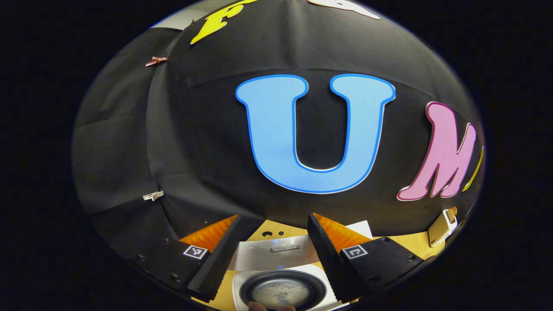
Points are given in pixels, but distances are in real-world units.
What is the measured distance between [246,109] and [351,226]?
1.055ft

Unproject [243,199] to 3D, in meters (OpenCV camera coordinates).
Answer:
(-0.125, 0.177, 0.494)

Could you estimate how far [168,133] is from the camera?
0.443 metres

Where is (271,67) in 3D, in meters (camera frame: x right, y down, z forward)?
(-0.008, -0.219, 0.234)

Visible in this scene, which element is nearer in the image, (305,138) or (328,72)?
(328,72)

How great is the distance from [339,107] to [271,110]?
0.140 metres

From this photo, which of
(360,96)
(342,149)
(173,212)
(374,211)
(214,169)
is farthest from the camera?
(173,212)

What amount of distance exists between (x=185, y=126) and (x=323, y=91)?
466 mm

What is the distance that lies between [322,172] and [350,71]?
0.817ft

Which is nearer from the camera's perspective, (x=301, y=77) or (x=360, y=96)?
(x=360, y=96)

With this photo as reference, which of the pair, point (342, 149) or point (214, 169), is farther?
point (214, 169)

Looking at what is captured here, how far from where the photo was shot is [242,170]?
39.8cm

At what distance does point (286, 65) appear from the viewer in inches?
8.73

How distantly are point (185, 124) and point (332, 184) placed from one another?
1.701 feet

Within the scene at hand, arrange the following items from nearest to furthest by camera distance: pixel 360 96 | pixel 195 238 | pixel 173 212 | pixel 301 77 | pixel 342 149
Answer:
pixel 195 238
pixel 360 96
pixel 301 77
pixel 342 149
pixel 173 212

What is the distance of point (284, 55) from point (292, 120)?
16.6cm

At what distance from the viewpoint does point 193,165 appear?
1.641 ft

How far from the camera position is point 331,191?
30.5 centimetres

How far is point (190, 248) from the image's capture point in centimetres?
6.2

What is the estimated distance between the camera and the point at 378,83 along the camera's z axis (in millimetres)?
167

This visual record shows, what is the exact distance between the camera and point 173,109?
408 millimetres

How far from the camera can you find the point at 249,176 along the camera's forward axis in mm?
397

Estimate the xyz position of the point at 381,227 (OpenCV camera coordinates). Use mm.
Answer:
(370, 275, 318)
